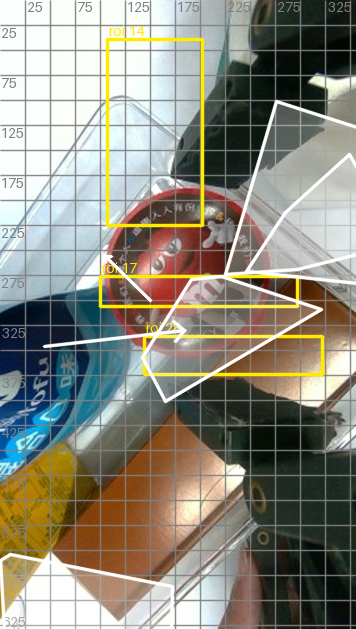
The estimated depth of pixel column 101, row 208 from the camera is 21.2 cm.
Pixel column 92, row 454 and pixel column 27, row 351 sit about 16.3 cm from each other.
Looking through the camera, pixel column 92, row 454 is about 22.0 cm away.
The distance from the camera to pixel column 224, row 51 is 18.7 cm.
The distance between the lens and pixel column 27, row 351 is 8.4 cm.
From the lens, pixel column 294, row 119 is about 7.1 cm away.
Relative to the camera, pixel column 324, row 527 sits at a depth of 4.9 cm.
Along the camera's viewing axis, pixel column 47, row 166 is 21.7 cm out.
